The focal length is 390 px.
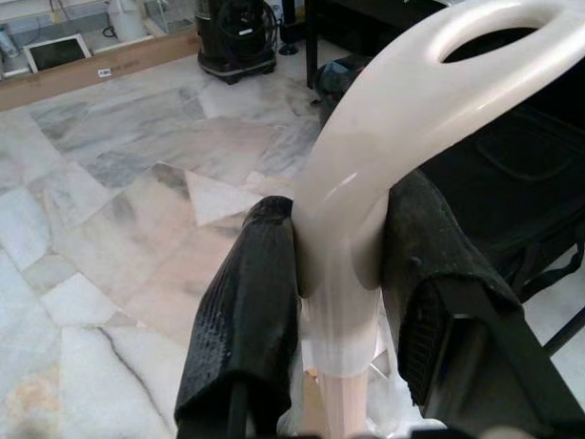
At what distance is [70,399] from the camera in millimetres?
815

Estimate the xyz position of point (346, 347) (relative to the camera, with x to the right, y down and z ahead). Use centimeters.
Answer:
(1.5, 3.5, 10.7)

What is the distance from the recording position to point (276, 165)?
128.1 cm

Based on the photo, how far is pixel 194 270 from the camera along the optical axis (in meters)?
1.01

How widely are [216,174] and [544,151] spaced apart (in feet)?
3.00

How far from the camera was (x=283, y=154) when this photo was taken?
1.32 metres

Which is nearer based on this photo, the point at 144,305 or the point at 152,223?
the point at 144,305

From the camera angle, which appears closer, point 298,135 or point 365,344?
point 365,344

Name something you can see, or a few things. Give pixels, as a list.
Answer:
- dustpan handle (418,95)

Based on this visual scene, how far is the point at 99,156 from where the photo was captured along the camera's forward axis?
1370mm

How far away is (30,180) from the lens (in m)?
1.31

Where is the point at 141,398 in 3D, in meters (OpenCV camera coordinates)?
(-0.313, 0.370, 0.807)

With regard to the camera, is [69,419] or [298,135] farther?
[298,135]

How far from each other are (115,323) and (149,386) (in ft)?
0.61

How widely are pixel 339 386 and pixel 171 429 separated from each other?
775 millimetres

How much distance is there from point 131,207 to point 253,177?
0.39 m

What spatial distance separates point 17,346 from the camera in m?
0.90

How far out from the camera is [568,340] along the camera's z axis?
0.77m
